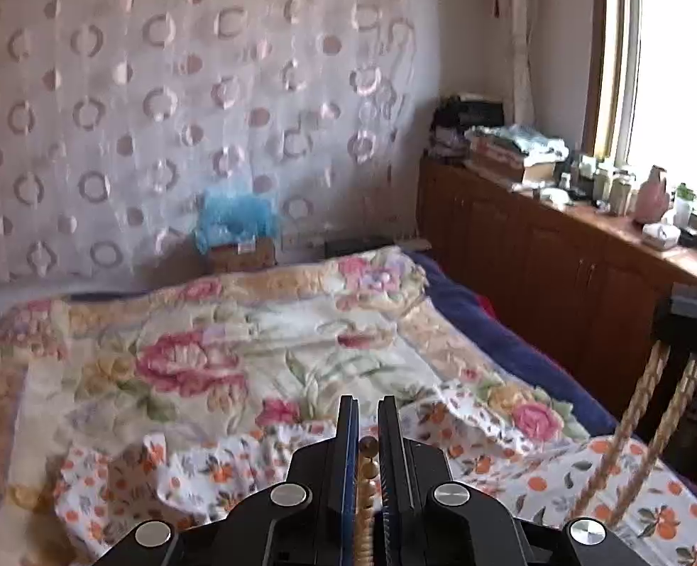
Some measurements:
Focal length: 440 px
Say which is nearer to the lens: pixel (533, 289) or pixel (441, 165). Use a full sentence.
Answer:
Comparing how far pixel (533, 289) and pixel (441, 165) are from the camera, the nearer is pixel (533, 289).
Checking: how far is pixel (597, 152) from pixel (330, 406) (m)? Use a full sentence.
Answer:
From pixel (597, 152) to pixel (330, 406) it is 1.64 m.
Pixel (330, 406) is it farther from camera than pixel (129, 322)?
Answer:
no
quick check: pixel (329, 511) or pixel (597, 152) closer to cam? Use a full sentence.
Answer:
Measured from the camera, the closer of pixel (329, 511) and pixel (597, 152) is pixel (329, 511).
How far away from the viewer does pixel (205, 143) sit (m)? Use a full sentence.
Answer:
The camera's distance to pixel (205, 143) comes out to 1.80 m.
